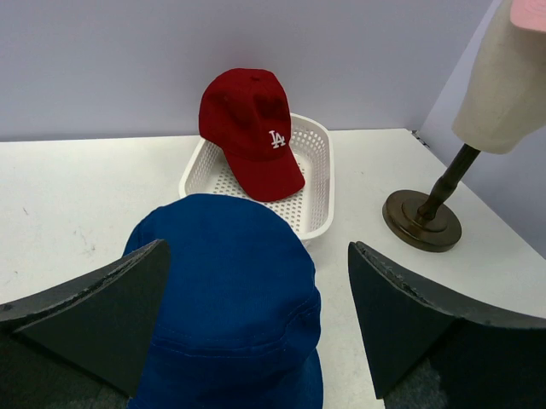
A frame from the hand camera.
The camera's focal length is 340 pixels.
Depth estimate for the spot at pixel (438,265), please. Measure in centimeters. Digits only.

60.2

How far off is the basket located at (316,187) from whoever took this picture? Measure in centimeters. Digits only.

64.6

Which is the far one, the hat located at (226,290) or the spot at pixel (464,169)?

spot at pixel (464,169)

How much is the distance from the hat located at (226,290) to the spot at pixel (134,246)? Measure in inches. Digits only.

3.3

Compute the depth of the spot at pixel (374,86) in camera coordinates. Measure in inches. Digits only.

32.4

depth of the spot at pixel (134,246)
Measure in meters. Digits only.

0.254

